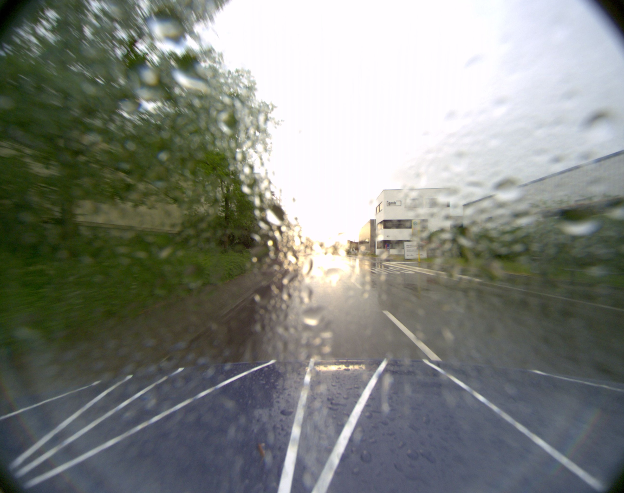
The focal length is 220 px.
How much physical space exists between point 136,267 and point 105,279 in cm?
142

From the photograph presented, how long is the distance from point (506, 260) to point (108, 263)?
1948 cm

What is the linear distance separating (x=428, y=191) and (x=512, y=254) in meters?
29.1

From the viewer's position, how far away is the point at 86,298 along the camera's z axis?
4.10m

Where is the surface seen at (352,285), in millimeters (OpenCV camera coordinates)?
(1743, 1627, 9721)

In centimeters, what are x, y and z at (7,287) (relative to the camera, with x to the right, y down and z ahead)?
(-497, 62, 356)

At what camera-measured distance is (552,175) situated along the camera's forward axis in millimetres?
14141

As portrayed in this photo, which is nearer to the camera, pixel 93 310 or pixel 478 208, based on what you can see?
pixel 93 310

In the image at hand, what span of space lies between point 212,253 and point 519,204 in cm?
2263

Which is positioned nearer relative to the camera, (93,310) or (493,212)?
(93,310)

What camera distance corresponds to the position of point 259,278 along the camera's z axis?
1144 centimetres

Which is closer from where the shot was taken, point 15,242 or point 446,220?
point 15,242

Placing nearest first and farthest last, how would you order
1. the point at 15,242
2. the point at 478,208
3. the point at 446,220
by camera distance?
the point at 15,242
the point at 478,208
the point at 446,220

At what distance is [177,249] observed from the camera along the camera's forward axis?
1165 centimetres

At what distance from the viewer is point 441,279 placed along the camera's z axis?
36.1ft

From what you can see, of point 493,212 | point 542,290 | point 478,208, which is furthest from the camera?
point 478,208

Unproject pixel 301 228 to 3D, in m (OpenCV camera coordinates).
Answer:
(-3.60, -6.29, 68.43)

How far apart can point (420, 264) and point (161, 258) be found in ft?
61.9

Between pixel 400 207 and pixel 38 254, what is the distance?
41.6 metres

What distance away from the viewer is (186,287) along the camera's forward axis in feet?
22.7

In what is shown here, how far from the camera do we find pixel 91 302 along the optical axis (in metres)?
4.11

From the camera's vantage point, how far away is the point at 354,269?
1612 centimetres

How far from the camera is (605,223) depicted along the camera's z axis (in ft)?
26.9
